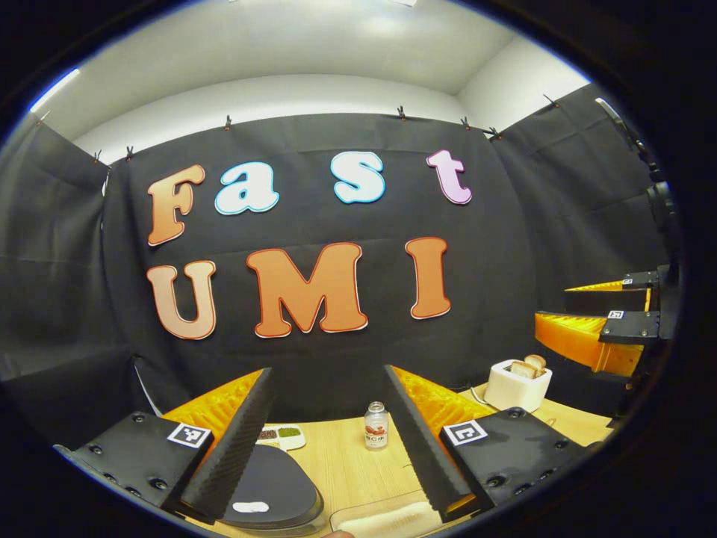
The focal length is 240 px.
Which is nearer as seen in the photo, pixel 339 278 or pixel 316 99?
pixel 339 278

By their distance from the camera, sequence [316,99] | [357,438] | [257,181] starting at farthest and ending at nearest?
[316,99], [257,181], [357,438]

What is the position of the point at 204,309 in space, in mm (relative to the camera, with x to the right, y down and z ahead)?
(-511, 157, 668)

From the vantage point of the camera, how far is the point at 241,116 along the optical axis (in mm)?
813

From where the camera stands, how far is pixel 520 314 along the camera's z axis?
2.709 feet

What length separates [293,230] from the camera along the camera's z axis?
738 mm

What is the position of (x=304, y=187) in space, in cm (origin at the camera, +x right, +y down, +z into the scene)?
(-17.9, -32.1, 76.2)

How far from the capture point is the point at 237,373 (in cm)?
67.3

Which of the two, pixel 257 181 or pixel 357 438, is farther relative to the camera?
pixel 257 181

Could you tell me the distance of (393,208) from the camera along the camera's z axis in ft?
2.60

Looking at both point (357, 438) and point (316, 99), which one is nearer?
point (357, 438)

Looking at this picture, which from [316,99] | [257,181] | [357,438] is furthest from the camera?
[316,99]

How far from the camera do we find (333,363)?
2.346 ft

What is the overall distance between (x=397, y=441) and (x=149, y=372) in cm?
103.7

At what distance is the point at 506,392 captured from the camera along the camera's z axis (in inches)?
21.32

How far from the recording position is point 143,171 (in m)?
0.65

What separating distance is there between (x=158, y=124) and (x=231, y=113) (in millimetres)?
475

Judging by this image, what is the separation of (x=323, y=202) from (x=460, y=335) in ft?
2.34

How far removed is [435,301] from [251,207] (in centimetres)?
71.7

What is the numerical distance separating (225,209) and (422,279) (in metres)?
0.72

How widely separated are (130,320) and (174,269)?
1.221 ft

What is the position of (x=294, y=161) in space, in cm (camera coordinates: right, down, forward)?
(-22.1, -45.3, 77.2)

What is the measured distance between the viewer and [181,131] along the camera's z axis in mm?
737
